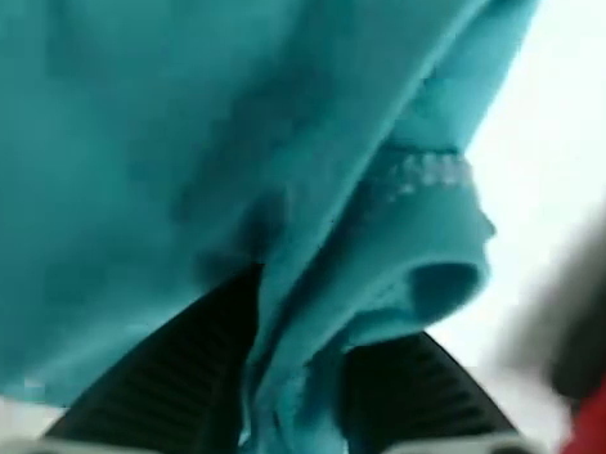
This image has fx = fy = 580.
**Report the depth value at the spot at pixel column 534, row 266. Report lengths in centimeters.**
17.0 centimeters.

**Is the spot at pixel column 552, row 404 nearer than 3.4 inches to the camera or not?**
No.

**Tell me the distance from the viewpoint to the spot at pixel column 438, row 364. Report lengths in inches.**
3.9 inches.

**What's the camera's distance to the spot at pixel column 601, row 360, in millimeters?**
164 millimeters.

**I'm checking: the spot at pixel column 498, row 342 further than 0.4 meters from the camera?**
No.

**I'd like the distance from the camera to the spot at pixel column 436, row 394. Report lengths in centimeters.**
9.2 centimeters.

